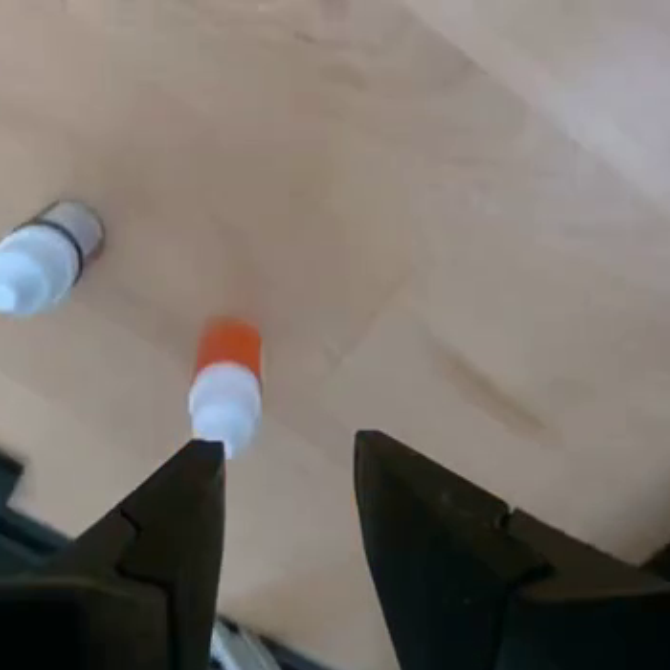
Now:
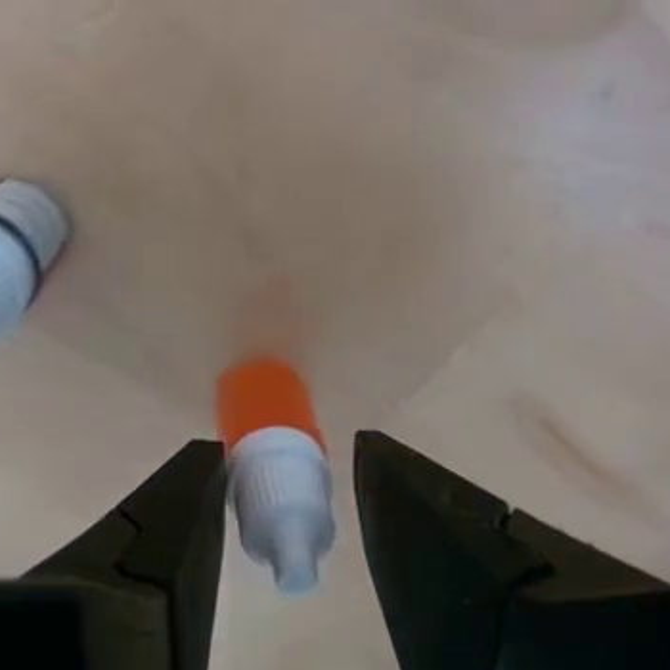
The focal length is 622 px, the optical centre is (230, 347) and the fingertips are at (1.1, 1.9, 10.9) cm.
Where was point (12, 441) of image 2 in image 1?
[68, 386]
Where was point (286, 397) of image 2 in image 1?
[248, 343]
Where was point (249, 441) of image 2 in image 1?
[209, 373]
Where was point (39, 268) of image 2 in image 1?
[82, 259]
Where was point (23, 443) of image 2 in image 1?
[76, 387]
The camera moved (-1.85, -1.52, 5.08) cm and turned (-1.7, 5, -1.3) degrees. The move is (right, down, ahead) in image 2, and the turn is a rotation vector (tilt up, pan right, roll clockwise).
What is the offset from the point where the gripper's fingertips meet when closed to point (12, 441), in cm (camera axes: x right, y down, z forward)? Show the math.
In image 1: (68, 386)
Lens distortion: small
Without the rotation = (68, 386) rotated by (1.7, -5, 1.3) degrees = (8, 364)
Parallax in y = 364 − 441 = -77 px
Pixels from centre = 364 − 347 = 17 px
Depth = (focal length × move down − pixels from centre × move ahead) / parallax = (622 × (-1.52) − 17 × 5.08) / (-77) = (-945.44 − 86.36) / (-77) = -1031.8 / (-77) = 13.4 cm
Right of the camera = (x − centre x) × depth / focal length = (12 − 230) × 13.4 / 622 = -4.7 cm
Down from the camera = (y − centre y) × depth / focal length = (441 − 347) × 13.4 / 622 = 2.0 cm
Offset = (right, down, depth) − fingertips = (-4.7, 2.0, 13.4) − (1.1, 1.9, 10.9) = (-5.8, 0.1, 2.5) cm
Between the fingers? no
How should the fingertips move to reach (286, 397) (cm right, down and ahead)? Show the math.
In image 1: (248, 343)
Lens distortion: small
Without the rotation = (248, 343) rotated by (1.7, -5, 1.3) degrees = (194, 324)
Parallax in x = 194 − 286 = -92 px
Pixels from centre = 194 − 230 = -36 px
Depth = (focal length × move right − pixels from centre × move ahead) / parallax = (622 × (-1.85) − (-36) × 5.08) / (-92) = (-1150.7 − (-182.88)) / (-92) = -967.82 / (-92) = 10.5 cm
Right of the camera = (x − centre x) × depth / focal length = (286 − 230) × 10.5 / 622 = 0.9 cm
Down from the camera = (y − centre y) × depth / focal length = (397 − 347) × 10.5 / 622 = 0.8 cm
Offset = (right, down, depth) − fingertips = (0.9, 0.8, 10.5) − (1.1, 1.9, 10.9) = (-0.2, -1.1, -0.4) cm
Between the fingers? maybe
